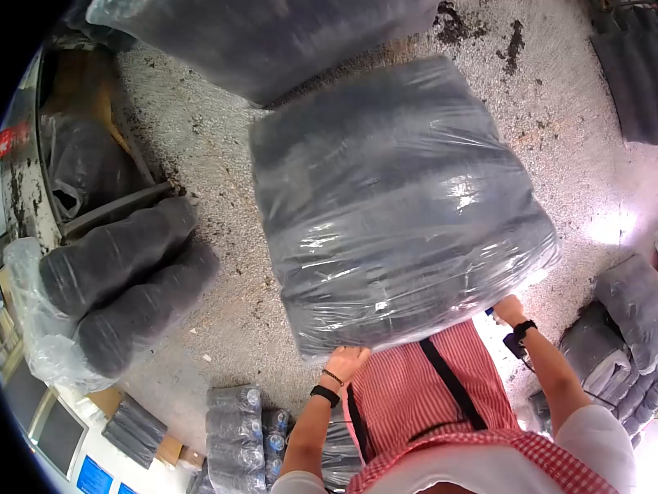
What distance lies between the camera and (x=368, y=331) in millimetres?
537

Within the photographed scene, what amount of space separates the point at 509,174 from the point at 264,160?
673 millimetres

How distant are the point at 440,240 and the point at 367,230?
16.6cm

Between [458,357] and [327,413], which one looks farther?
[458,357]

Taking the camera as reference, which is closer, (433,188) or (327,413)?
(327,413)

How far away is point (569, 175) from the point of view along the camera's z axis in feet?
2.80

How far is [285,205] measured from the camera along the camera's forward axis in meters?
0.63

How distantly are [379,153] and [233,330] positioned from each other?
1229 mm

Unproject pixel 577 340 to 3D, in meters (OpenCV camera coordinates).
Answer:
(2.059, 0.793, 1.220)

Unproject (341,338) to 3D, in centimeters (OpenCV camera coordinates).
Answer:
(2.5, 20.7, 55.3)

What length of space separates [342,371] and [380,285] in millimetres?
219

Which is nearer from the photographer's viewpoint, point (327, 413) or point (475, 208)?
point (327, 413)

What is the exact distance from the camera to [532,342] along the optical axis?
35.4 centimetres

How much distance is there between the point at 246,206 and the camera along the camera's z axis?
41.46 inches

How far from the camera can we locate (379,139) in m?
0.59

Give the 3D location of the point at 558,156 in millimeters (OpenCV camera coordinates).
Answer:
(1145, -491, 826)

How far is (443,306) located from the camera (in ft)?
1.63

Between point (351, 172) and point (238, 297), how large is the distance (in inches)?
37.12

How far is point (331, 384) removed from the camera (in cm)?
50.4

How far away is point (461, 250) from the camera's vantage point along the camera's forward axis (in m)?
0.49

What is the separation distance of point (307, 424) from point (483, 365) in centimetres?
42.9
